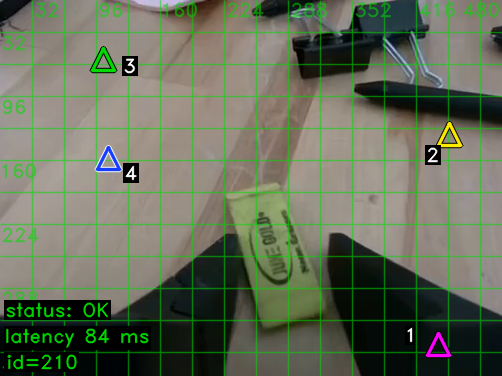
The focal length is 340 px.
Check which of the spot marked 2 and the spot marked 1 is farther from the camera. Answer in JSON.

{"answer": "spot marked 2"}

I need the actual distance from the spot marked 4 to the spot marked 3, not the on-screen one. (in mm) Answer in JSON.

{"answer_mm": 48}

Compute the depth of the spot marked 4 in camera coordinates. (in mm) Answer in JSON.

{"answer_mm": 105}

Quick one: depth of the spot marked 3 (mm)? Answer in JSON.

{"answer_mm": 128}

